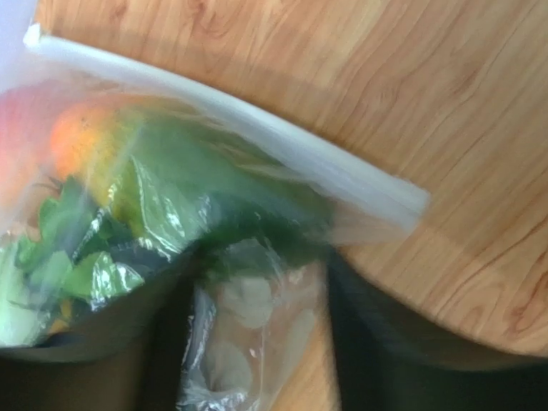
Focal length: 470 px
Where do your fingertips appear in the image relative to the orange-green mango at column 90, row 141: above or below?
Below
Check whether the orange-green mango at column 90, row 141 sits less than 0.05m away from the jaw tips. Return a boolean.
False
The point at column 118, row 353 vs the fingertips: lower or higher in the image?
Lower
